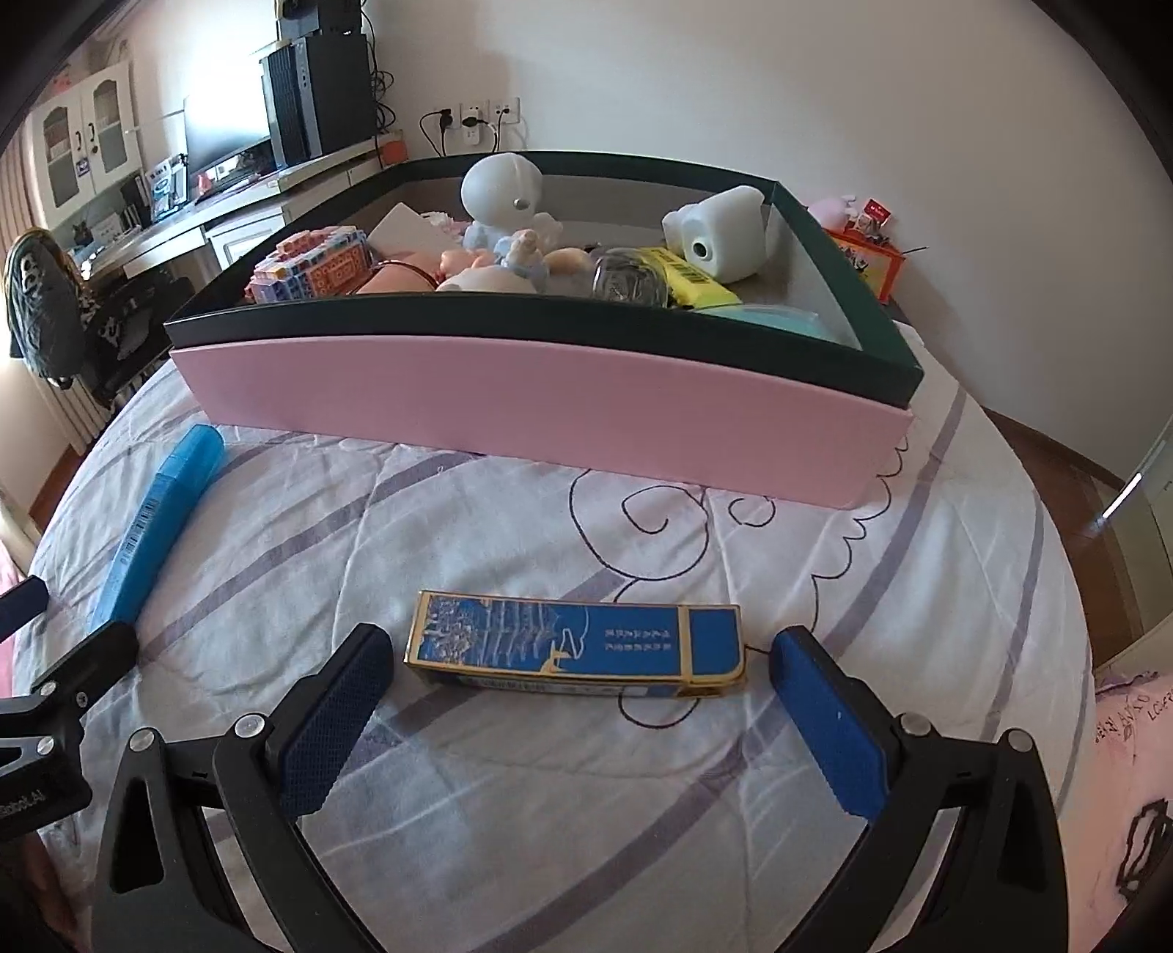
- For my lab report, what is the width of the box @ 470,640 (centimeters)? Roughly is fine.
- I'd say 2 centimetres.
